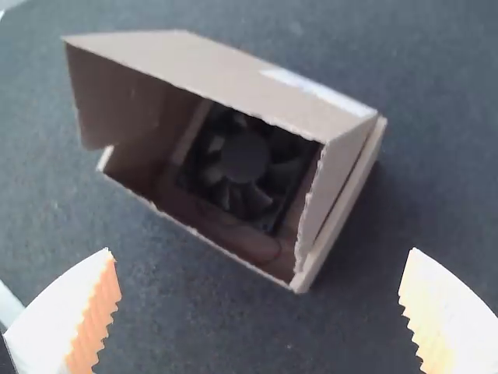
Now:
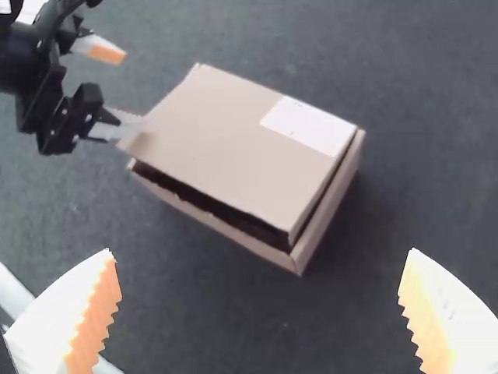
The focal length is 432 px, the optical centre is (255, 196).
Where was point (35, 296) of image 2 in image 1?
[24, 302]
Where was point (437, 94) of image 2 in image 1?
[471, 67]
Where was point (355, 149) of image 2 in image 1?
[374, 150]
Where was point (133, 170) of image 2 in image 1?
[104, 172]
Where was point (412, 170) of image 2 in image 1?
[442, 161]
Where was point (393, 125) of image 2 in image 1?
[420, 103]
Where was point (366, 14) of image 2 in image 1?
out of view
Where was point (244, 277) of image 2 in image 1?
[243, 290]
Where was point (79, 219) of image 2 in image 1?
[61, 218]
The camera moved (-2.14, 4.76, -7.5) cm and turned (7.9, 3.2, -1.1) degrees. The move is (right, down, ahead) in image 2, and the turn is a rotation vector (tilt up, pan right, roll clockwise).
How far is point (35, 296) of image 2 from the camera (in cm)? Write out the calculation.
Same point in image 1: (24, 302)
Lens distortion: too large to triangulate
Depth by eye ≈ 44.5 cm
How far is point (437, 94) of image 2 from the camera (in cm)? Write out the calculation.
Same point in image 1: (471, 67)
Lens distortion: too large to triangulate
Depth by eye ≈ 45.1 cm
